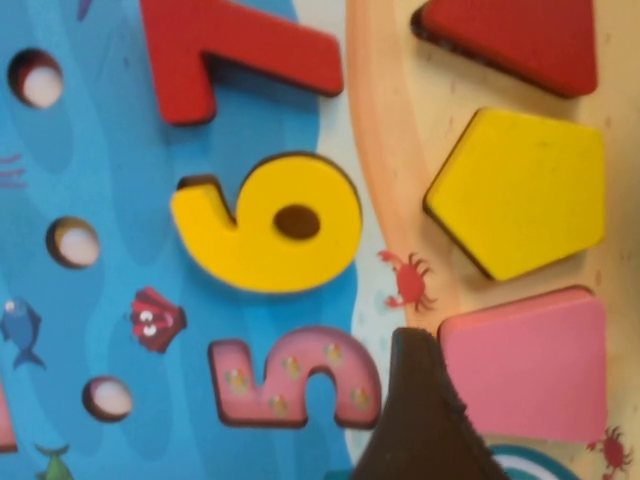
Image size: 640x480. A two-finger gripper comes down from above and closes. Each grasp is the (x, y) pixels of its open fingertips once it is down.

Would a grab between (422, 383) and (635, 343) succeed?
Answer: Yes

